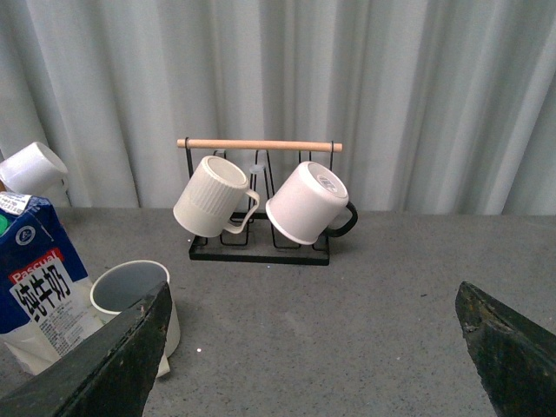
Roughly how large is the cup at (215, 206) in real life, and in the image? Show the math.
True span ~ 11.4 cm
Opposite edges: (199, 234), (238, 168)
Span in pixels = sqrt((238 - 199)**2 + (234 - 168)**2) = 77 px
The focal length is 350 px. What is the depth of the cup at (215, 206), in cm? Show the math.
Distance = focal length * true span / span in pixels = 350 * 11.4 / 77 = 51.8 cm
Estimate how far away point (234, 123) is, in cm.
64.1
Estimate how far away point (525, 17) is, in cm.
54.5
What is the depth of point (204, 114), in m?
0.618
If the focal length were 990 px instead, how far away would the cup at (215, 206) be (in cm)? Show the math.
Distance = focal length * true span / span in pixels = 990 * 11.4 / 77 = 146.6 cm
